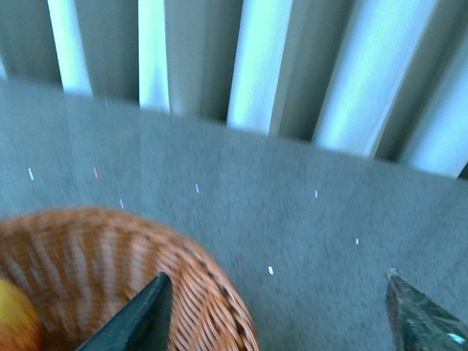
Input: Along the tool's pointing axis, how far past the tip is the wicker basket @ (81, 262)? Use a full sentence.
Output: Along where the gripper points, the separation between its tips and the wicker basket @ (81, 262) is 0.144 meters.
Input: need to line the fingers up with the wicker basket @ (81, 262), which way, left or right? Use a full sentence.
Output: Horizontally, the wicker basket @ (81, 262) is offset from the gripper to the left.
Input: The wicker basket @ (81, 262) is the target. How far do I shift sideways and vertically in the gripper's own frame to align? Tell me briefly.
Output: The gripper should go 0.126 meters left and 0.107 meters down.
